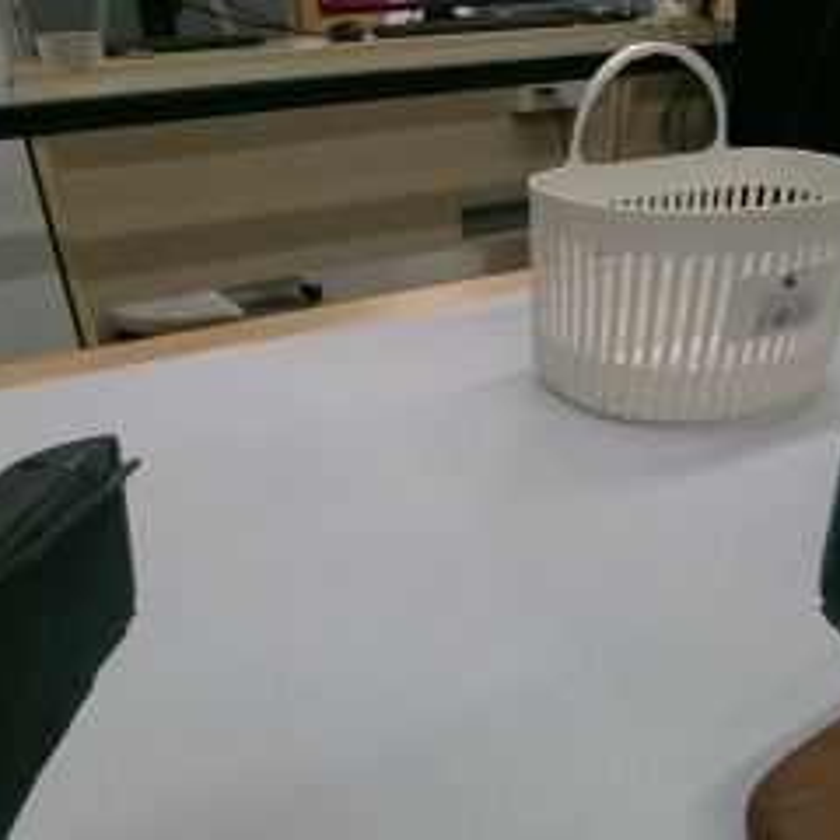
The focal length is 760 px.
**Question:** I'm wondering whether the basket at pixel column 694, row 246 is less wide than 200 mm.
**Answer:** yes

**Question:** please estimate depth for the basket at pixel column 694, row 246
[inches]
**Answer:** The depth is 11.9 in.

